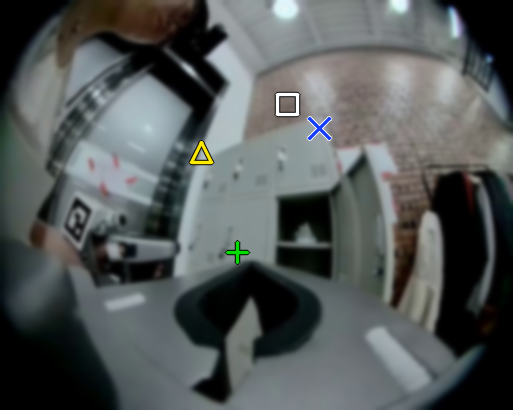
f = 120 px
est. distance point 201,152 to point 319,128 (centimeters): 91
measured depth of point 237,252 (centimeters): 58
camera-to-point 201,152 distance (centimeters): 95
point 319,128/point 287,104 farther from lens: point 287,104
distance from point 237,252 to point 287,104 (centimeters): 181
